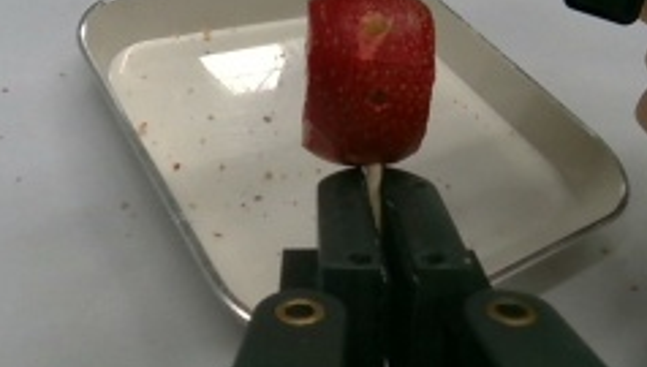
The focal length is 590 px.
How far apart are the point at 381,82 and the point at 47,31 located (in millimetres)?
175

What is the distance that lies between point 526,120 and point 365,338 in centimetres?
17.5

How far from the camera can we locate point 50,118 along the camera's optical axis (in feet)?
0.599

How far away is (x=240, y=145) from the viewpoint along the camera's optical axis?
0.190m

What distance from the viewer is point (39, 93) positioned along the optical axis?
0.619 ft

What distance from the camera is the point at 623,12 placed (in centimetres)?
13.9

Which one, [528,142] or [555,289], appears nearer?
[555,289]

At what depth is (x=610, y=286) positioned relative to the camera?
0.620ft

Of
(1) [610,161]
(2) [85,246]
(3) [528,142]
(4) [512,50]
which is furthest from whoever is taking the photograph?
(4) [512,50]

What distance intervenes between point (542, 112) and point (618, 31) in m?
0.137

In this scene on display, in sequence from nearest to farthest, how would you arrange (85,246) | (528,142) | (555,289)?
(85,246), (555,289), (528,142)

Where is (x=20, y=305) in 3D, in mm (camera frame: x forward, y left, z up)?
(139, 73, -29)

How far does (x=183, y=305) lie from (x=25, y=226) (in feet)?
0.157

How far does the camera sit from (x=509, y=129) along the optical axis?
231 millimetres

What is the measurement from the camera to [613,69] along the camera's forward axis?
291 mm

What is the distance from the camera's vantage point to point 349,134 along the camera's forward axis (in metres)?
0.084

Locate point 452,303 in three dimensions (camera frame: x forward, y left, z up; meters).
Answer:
(0.071, -0.015, -0.014)

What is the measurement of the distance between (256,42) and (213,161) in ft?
0.229

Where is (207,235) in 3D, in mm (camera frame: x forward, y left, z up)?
(162, 32, -14)

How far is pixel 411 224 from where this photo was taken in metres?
0.081

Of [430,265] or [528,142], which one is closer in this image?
[430,265]

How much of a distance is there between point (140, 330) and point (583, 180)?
0.157 metres

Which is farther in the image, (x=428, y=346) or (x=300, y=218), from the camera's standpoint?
(x=300, y=218)
